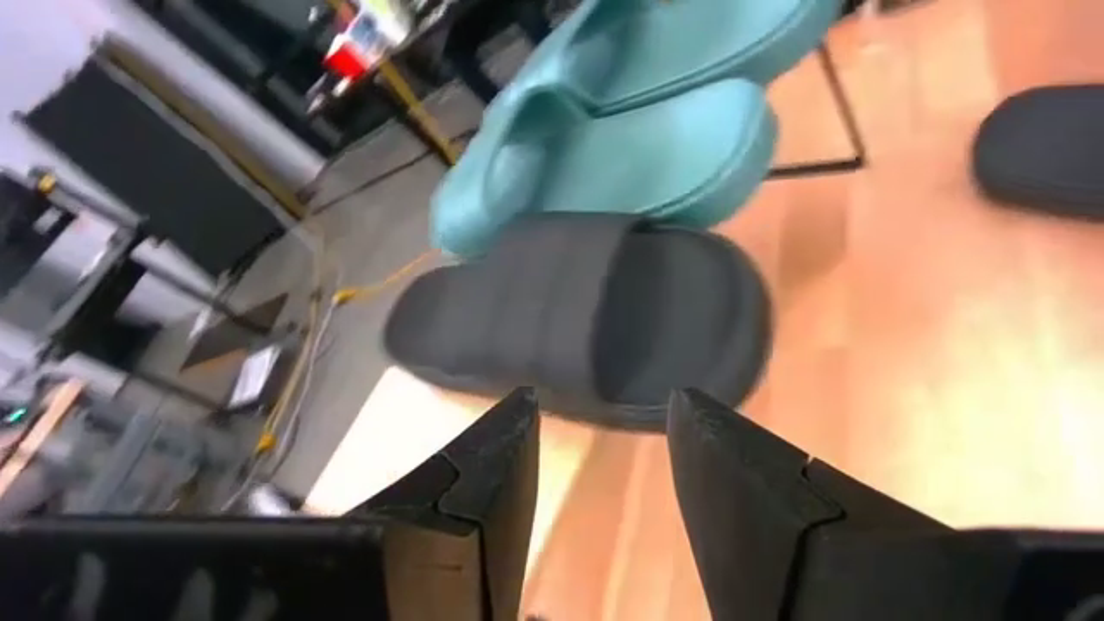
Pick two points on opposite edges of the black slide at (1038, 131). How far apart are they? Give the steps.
Real span ≈ 7.3 cm
Opposite edges: (1038, 88), (1038, 209)
Span in pixels = 209 - 88 = 121 px
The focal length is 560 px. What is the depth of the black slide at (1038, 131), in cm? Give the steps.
Distance from the camera = focal length × real span / span in pixels = 560 × 7.3 / 121 = 33.8 cm
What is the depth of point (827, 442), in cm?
32.5
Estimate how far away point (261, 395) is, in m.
2.999
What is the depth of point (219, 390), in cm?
334.7
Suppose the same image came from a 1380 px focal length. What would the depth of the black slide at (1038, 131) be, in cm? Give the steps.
Distance from the camera = focal length × real span / span in pixels = 1380 × 7.3 / 121 = 83.3 cm
